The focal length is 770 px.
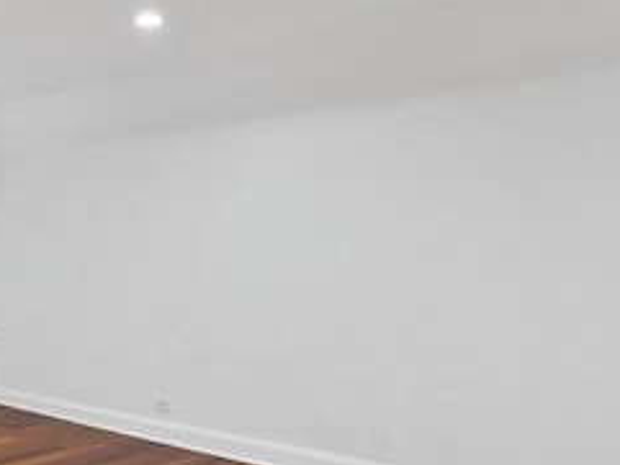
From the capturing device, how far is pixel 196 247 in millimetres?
5069

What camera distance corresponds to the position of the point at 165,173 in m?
5.21

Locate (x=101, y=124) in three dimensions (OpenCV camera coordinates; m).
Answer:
(-1.47, -0.77, 5.33)

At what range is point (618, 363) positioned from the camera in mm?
3916

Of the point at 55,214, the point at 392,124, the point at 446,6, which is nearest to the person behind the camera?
the point at 446,6

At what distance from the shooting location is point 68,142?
5.59 meters

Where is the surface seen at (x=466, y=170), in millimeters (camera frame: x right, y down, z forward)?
(734, -301, 4275)

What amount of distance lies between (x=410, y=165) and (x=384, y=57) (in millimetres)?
590

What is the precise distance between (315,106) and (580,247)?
5.16 feet

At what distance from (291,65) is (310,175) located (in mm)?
660

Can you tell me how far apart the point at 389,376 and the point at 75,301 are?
2.45 m

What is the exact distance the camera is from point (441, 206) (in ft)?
14.2

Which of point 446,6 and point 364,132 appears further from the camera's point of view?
point 364,132

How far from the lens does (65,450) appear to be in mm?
4661

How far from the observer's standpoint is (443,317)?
4.31 metres

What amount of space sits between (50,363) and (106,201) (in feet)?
4.48

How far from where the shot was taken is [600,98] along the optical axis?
397cm

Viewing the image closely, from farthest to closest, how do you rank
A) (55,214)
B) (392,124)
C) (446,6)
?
(55,214), (392,124), (446,6)

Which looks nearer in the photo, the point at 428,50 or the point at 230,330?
the point at 428,50

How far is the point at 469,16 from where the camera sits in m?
3.84

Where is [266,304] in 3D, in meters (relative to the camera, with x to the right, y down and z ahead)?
(-0.29, 0.45, 4.81)

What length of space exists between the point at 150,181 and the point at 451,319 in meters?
2.19
